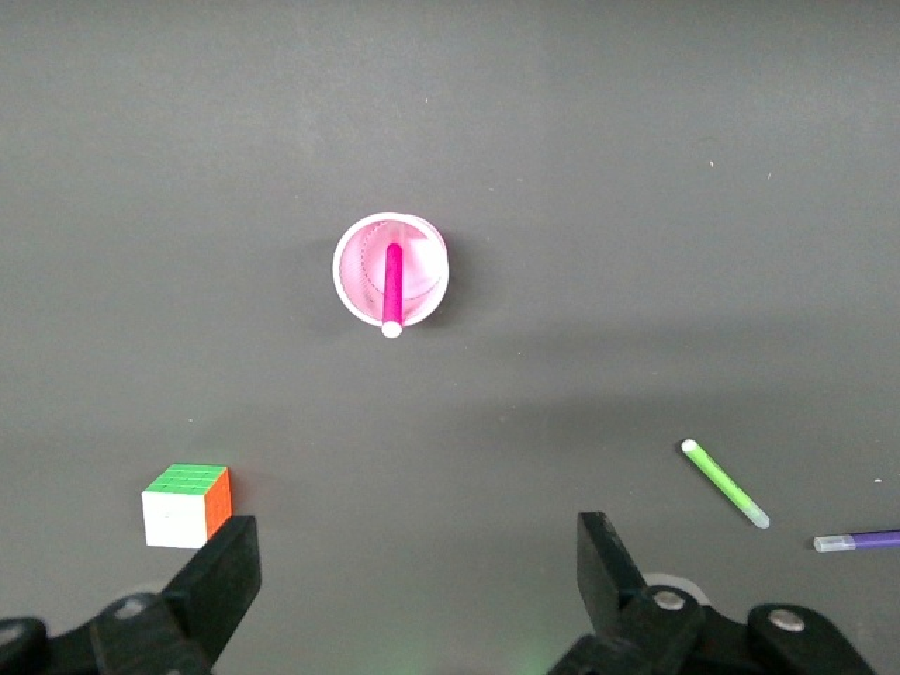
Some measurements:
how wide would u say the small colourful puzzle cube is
3.4 in

